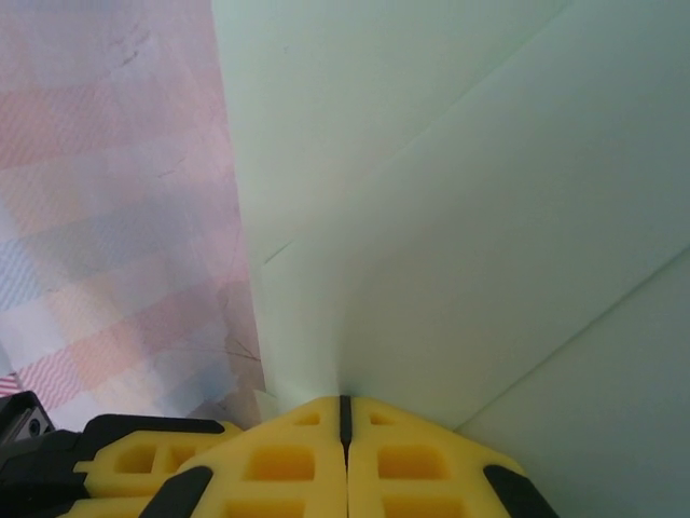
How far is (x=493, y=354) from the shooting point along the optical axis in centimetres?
6.6

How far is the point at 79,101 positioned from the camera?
0.124 m

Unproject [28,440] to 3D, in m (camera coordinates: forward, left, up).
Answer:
(0.113, 0.084, -0.049)

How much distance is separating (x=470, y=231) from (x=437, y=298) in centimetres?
1.3

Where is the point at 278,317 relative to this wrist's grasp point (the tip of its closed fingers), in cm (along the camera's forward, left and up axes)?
(0.7, 1.6, 2.2)

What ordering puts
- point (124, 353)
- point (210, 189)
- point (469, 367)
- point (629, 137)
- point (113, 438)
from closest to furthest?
1. point (629, 137)
2. point (469, 367)
3. point (210, 189)
4. point (113, 438)
5. point (124, 353)

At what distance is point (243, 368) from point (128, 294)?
2.64 inches

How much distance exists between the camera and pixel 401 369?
8.0 centimetres

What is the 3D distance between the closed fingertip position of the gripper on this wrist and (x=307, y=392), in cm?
1.4

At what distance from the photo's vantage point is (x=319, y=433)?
0.073 metres

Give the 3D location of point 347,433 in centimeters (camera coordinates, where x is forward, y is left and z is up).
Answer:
(7.2, -0.1, -2.9)

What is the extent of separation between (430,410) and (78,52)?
12.7cm

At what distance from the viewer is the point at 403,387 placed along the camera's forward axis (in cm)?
8.1

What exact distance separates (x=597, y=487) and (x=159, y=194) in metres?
0.115

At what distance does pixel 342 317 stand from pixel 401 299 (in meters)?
0.016

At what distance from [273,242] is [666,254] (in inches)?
2.64

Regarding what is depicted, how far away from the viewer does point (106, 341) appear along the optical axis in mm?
206

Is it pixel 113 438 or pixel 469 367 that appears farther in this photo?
pixel 113 438

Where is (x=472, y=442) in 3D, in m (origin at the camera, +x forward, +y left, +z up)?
(0.068, -0.022, -0.030)

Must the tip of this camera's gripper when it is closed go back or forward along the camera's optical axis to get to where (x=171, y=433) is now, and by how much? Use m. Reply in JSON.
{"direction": "forward", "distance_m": 0.033}

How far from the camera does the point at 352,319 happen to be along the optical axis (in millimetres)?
83

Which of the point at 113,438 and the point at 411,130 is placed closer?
the point at 411,130

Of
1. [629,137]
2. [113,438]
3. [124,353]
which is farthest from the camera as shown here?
[124,353]

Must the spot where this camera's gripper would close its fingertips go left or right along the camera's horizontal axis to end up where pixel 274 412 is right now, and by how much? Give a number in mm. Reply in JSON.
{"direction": "left", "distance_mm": 20}

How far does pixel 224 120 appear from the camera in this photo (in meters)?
0.086

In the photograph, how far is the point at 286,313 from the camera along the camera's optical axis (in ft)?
0.319

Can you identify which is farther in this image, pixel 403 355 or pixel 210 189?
pixel 210 189
